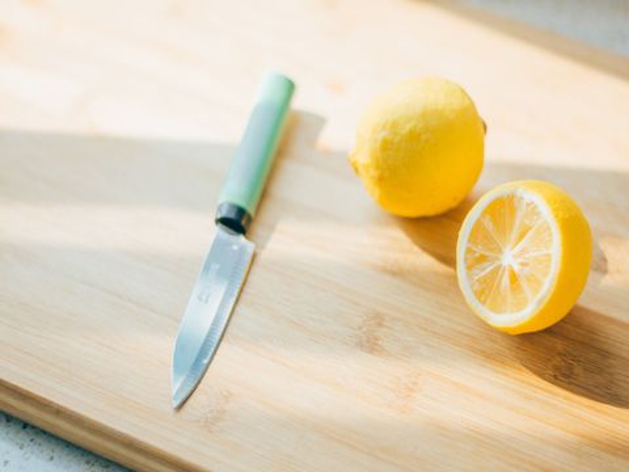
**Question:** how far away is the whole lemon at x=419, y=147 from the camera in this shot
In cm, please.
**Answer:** Around 46.5 cm.

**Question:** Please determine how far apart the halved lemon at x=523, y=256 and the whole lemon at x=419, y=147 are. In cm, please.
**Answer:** About 6.2 cm.

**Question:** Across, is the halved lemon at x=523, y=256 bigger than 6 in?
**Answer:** no

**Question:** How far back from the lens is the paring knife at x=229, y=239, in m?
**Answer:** It's roughly 0.500 m from the lens.

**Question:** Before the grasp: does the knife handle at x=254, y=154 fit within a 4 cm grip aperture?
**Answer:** yes

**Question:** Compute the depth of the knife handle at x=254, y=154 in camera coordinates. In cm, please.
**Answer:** Roughly 51.2 cm from the viewpoint.

